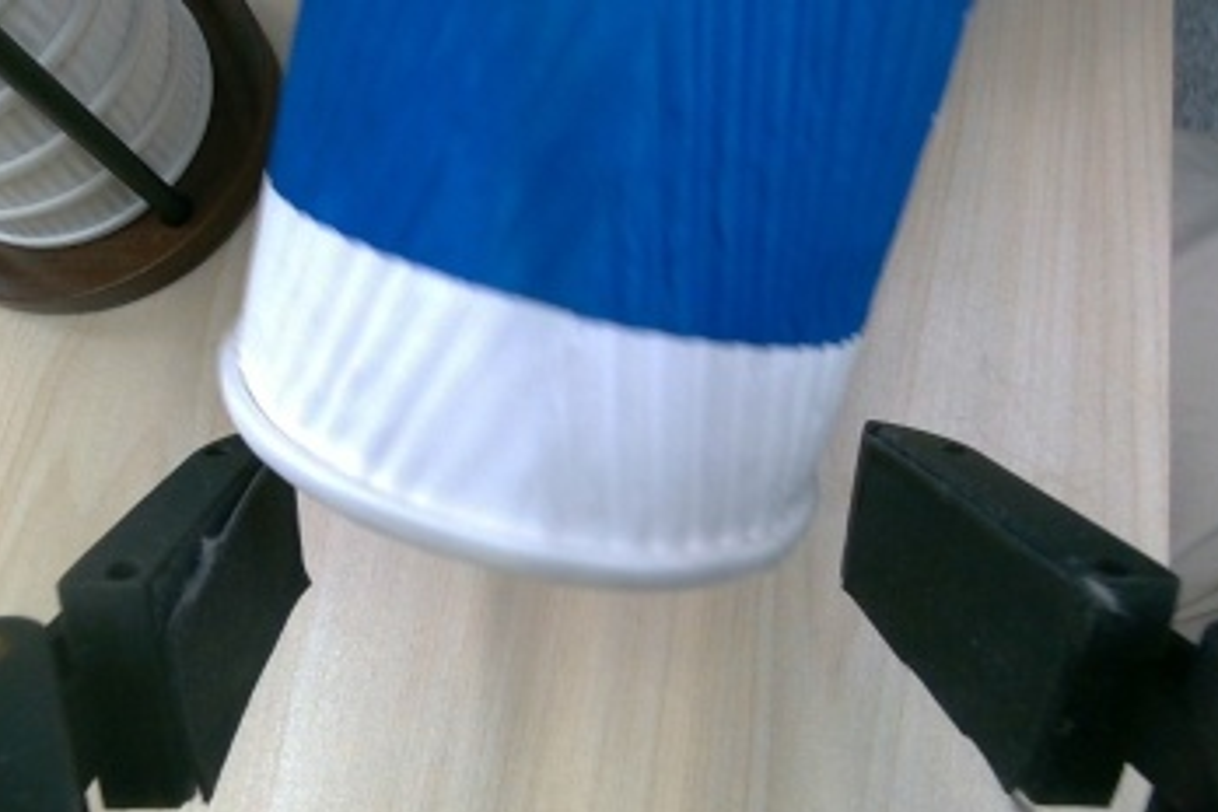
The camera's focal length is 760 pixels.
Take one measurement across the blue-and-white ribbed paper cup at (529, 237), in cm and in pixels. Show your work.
Physical span ~ 6.0 cm
Endpoints: (266, 178), (867, 313)
Apparent span = sqrt((867 - 266)**2 + (313 - 178)**2) = 616 px
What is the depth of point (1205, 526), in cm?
25.7
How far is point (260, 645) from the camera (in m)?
0.087
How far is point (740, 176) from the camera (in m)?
0.062
